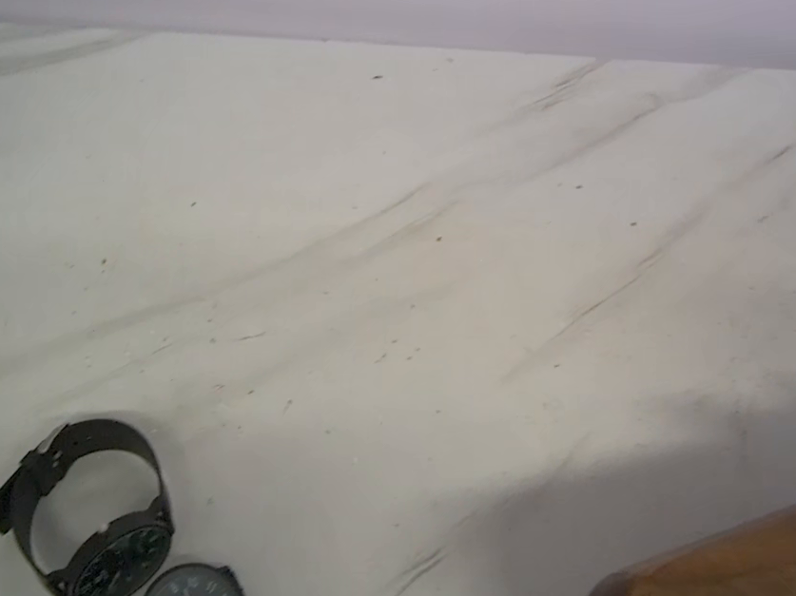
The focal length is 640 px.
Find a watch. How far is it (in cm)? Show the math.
Location: (119, 553)
Edges: (39, 445), (150, 577)
Span in pixels = √((150 - 39)² + (577 - 445)²) = 172 px
Physical span ≈ 7.0 cm
Depth = focal length · physical span / span in pixels = 640 · 7.0 / 172 = 26.0 cm
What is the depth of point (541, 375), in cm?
35.0
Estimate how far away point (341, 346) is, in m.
0.344
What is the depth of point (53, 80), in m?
0.440
